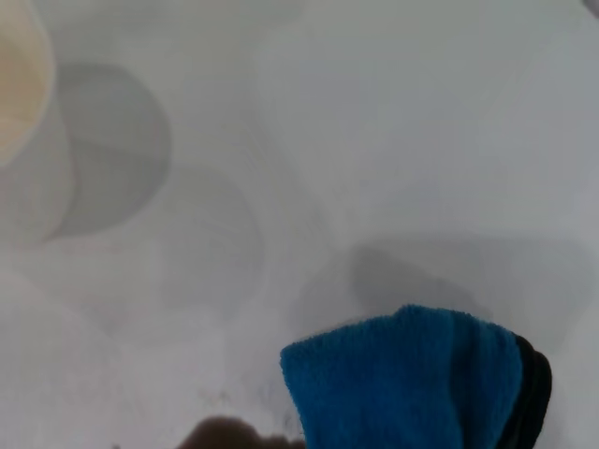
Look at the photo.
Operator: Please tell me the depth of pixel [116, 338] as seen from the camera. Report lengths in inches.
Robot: 8.8 inches.
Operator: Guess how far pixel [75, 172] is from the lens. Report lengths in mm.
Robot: 239 millimeters.
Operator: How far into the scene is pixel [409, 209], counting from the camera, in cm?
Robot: 26.4 centimeters.
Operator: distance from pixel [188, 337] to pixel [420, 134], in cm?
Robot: 14.3 centimeters.
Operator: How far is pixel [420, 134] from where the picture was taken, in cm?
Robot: 27.4 centimeters.
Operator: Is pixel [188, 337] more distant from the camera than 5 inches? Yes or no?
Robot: Yes.
